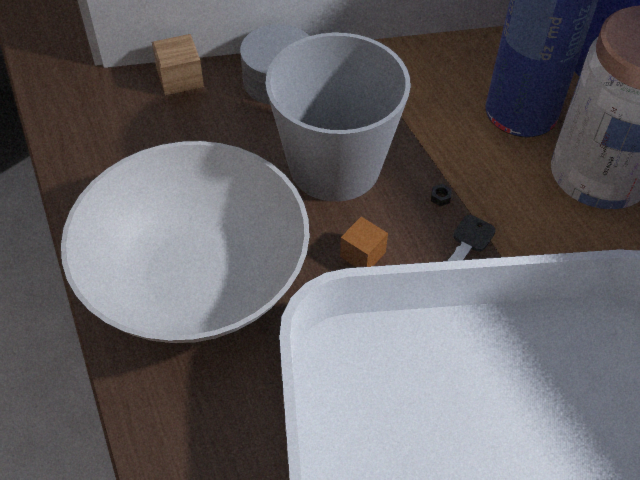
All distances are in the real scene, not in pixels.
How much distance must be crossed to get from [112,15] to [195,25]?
0.060 meters

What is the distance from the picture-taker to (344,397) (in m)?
0.488

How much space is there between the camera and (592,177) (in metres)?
0.549

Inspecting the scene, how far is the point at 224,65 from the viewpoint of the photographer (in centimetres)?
65.5

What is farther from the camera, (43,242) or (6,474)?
(43,242)

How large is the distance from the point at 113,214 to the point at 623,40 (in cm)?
32.4

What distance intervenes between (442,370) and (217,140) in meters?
0.234

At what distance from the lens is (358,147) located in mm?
521

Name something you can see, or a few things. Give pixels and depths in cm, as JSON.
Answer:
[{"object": "block", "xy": [178, 64], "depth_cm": 61.4}]

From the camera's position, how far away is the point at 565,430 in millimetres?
478

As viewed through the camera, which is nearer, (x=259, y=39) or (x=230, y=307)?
(x=230, y=307)

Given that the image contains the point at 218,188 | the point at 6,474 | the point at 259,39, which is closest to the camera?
the point at 218,188

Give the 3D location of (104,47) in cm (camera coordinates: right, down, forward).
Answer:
(-16.0, -14.3, 63.6)

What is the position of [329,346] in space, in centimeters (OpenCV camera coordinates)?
(0.6, 6.3, 50.8)

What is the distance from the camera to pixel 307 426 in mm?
478

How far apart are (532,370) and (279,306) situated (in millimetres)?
156

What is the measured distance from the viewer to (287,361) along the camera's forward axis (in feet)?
1.495

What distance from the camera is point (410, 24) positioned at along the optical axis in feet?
2.190
